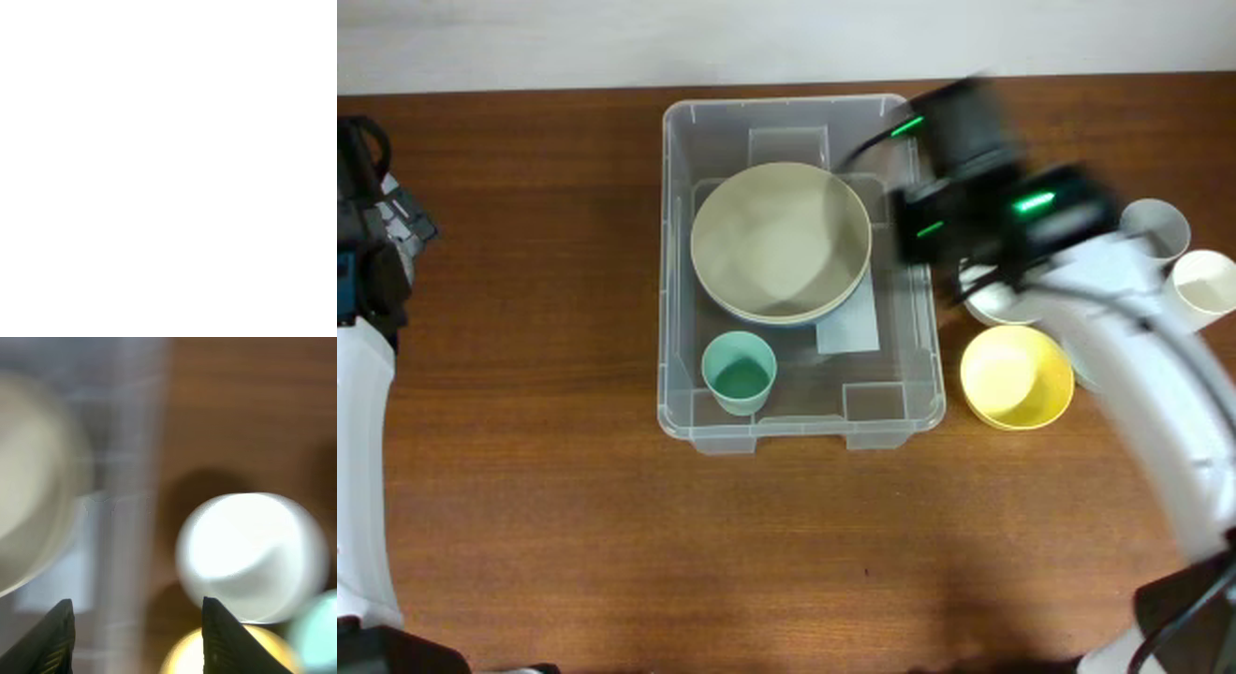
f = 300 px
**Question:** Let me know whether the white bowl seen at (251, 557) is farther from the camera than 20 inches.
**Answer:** no

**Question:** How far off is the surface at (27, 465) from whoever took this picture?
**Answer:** roughly 11.4 inches

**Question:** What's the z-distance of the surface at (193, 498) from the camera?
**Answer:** roughly 13.5 inches

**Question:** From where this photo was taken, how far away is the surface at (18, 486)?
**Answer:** roughly 11.3 inches

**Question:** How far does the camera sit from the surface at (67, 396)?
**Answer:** roughly 13.4 inches

